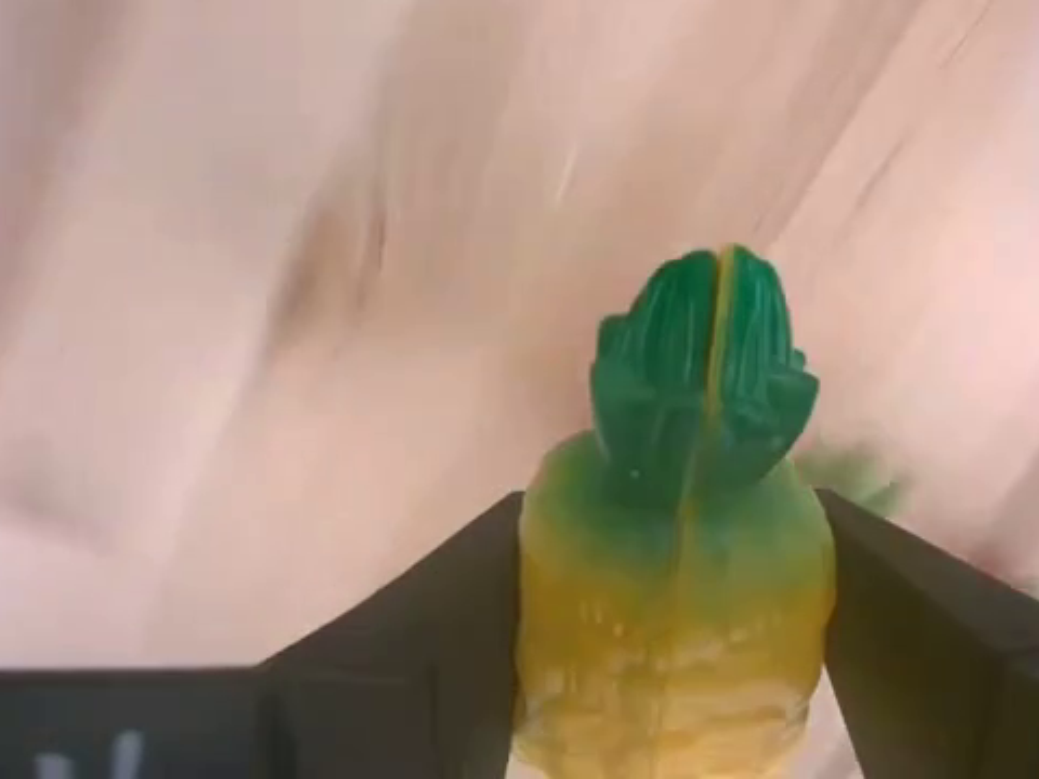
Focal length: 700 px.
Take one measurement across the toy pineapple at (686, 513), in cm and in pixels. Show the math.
True size ≈ 3.7 cm
Edges: (525, 510), (823, 516)
Size in the image = √((823 - 525)² + (516 - 510)²) = 298 px
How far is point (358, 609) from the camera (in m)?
0.068
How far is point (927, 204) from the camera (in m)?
0.167
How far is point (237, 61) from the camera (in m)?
0.132
